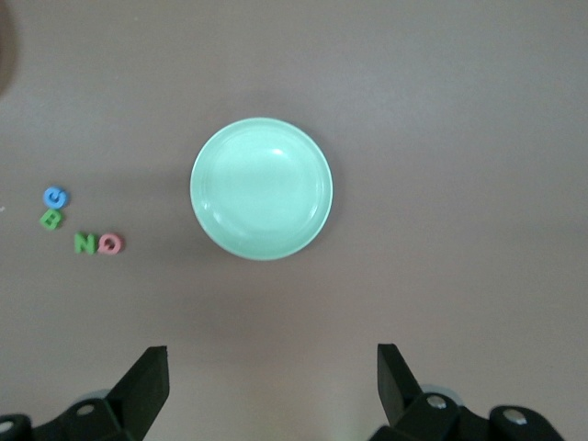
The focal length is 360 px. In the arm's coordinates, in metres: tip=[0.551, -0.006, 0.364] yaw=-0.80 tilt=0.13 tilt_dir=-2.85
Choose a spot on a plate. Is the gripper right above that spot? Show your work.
Plate: at (262, 181)
Spot straight below the gripper: (301, 205)
Error right in the image ≈ -0.056 m
Error up in the image ≈ 0.035 m
Image right, in the arm's axes = (cos(yaw), sin(yaw)) = (cos(-0.80), sin(-0.80)) = (0.697, -0.717)
Image up, in the arm's axes = (-sin(yaw), cos(yaw)) = (0.717, 0.697)
Move = error right × image right + error up × image up = -0.056 × (0.697, -0.717) + 0.035 × (0.717, 0.697) = (-0.014, 0.065) m
Goal = tip + move = (0.551, -0.006) + (-0.014, 0.065) = (0.537, 0.059) m
Length of the move = √((-0.014)² + 0.065²) = 0.066 m
Lined up (within 0.02 m)? 0.066 ≥ 0.02, so no
